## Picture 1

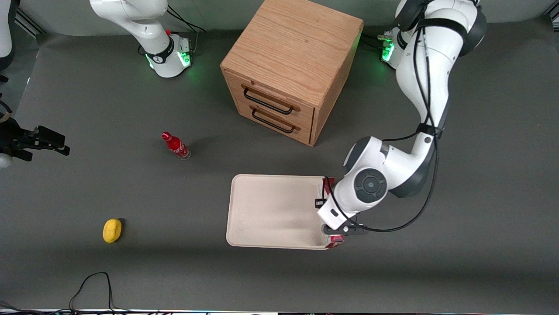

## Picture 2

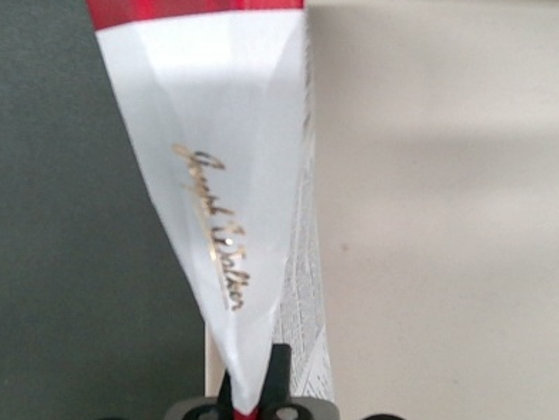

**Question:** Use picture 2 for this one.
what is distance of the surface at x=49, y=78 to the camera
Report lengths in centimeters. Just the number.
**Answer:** 24.4

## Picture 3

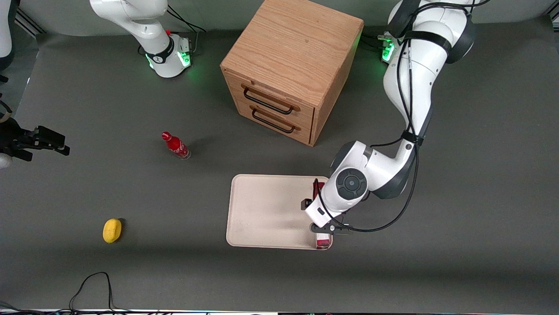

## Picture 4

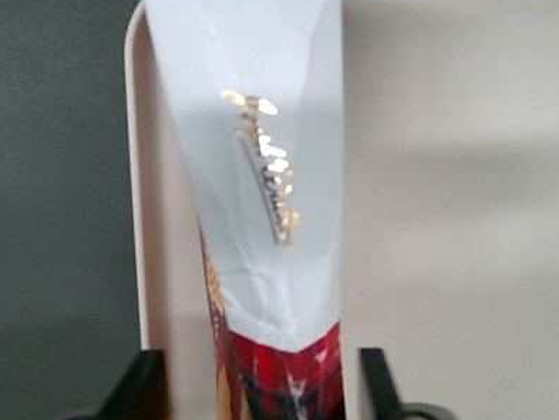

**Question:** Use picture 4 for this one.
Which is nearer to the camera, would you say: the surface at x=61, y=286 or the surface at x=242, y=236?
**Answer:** surface at x=242, y=236

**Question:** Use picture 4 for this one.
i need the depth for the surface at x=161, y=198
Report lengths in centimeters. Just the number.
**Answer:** 21.7

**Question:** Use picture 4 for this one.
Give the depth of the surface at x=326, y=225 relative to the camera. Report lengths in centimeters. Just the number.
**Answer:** 12.0

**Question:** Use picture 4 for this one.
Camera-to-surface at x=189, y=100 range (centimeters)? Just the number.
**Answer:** 11.4

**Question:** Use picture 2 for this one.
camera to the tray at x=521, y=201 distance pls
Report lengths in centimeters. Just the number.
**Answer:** 27.7

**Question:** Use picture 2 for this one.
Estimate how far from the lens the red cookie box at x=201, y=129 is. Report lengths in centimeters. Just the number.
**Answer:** 11.7

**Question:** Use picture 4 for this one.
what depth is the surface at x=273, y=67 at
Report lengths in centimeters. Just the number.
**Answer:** 11.1

